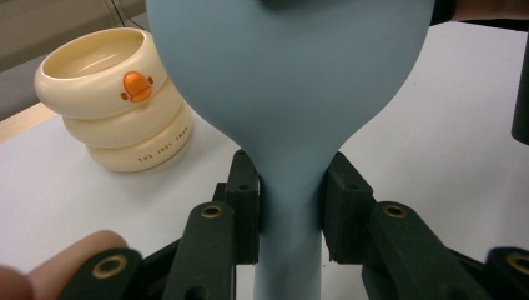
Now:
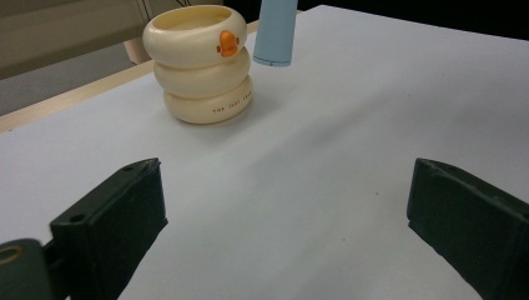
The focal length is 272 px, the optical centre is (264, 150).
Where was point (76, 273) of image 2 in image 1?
on the gripper
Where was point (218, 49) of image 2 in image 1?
[124, 96]
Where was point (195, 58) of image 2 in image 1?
[98, 109]
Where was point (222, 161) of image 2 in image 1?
[150, 223]
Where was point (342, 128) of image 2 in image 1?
hidden
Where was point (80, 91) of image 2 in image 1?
[11, 125]
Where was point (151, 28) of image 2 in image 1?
[41, 76]
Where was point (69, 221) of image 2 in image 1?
on the gripper
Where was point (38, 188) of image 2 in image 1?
out of view
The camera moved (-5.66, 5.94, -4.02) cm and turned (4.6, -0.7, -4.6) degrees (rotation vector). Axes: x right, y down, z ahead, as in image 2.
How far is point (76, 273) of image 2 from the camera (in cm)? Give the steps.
In image 1: it moves with the camera, so can't triangulate
Estimated depth: about 5.9 cm
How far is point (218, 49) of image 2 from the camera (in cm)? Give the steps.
In image 1: (124, 96)
Lens distortion: small
Without the rotation = (124, 96) rotated by (-4.6, 0.7, 4.6) degrees = (134, 108)
Shift in x = 134 - 218 = -84 px
Pixels from centre = 134 - 264 = -130 px
Depth = (focal length * move right - pixels from centre * move ahead) / shift = (272 * (-5.66) - (-130) * (-4.02)) / (-84) = (-1539.52 - 522.6) / (-84) = -2062.12 / (-84) = 24.5 cm
